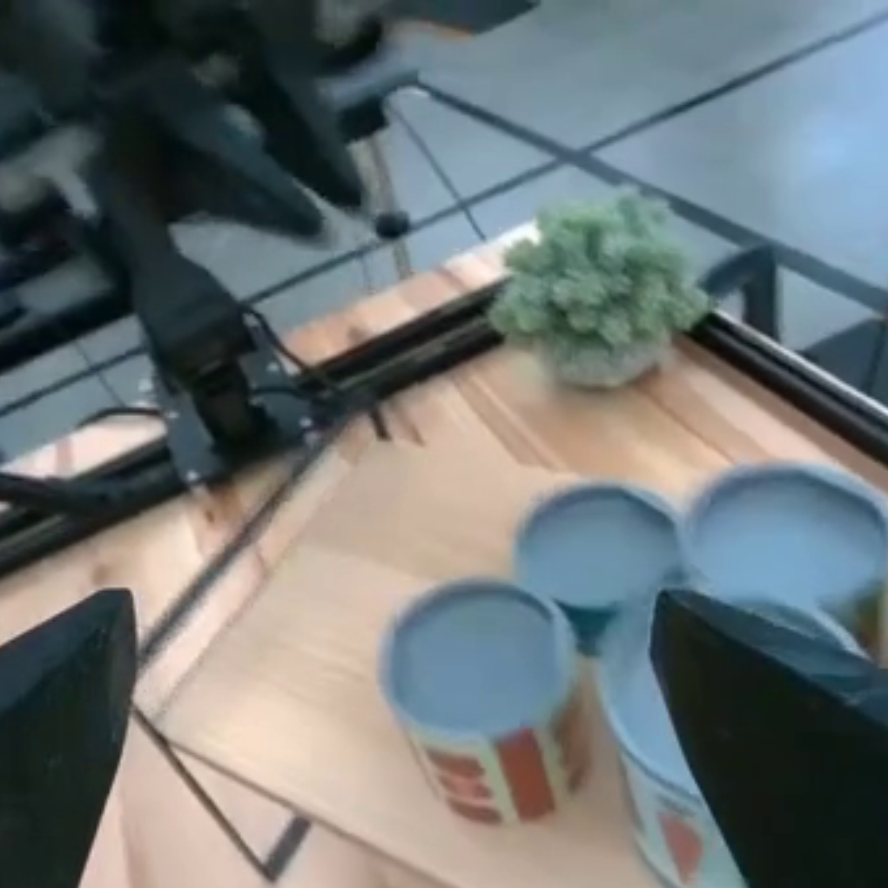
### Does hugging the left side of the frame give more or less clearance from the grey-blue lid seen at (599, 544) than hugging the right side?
more

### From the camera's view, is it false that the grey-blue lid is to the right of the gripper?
no

